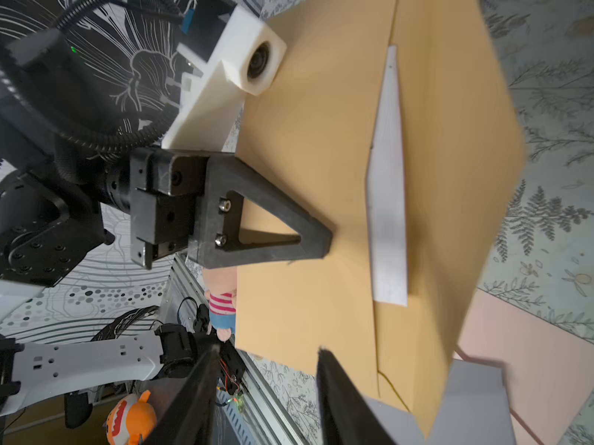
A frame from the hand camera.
Operator: From the camera's view, which way, left or right, would the gripper need to slide to meet the grey envelope at column 469, row 408?
Robot: right
Operator: If a tape measure were stretched from the tan envelope at column 304, row 115 to the grey envelope at column 469, row 408, which way would it unroll in the image, left or right?
Robot: right
Operator: If a tool sweeps the tan envelope at column 304, row 115 rightward in the camera image, does the tan envelope at column 304, row 115 get closer to the pink envelope at column 531, row 347?
Robot: yes
Operator: Would the pink envelope at column 531, row 347 have a bigger row number than the tan envelope at column 304, row 115 in an image array where row 0 is the top?
Robot: yes
Operator: After a quarter turn to the left, which edge would the pink envelope at column 531, row 347 be closer to, the bottom or top?
Robot: top
